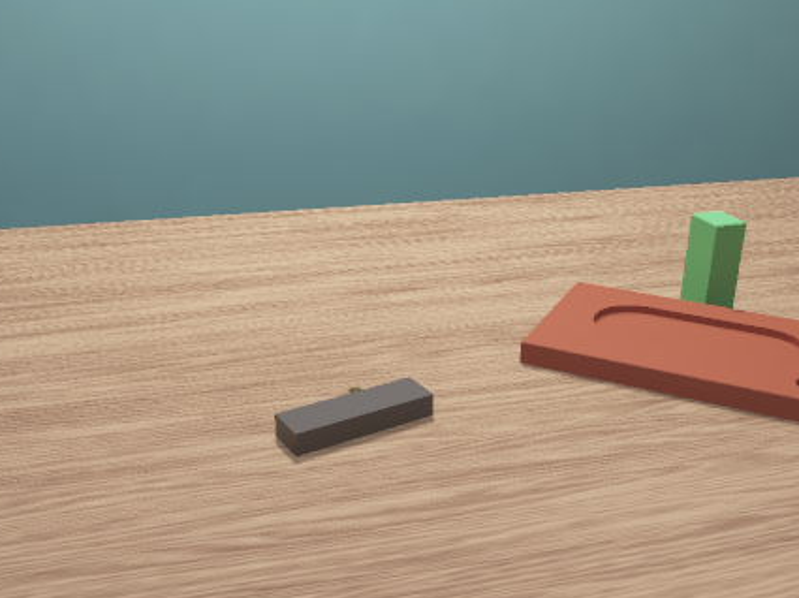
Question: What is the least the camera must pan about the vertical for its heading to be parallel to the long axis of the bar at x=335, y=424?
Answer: 58°

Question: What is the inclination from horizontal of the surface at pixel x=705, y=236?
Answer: 89°

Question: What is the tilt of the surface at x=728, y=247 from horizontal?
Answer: 90°

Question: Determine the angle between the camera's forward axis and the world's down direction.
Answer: 68°

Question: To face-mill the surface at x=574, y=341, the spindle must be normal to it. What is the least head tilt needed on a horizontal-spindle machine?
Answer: 89°

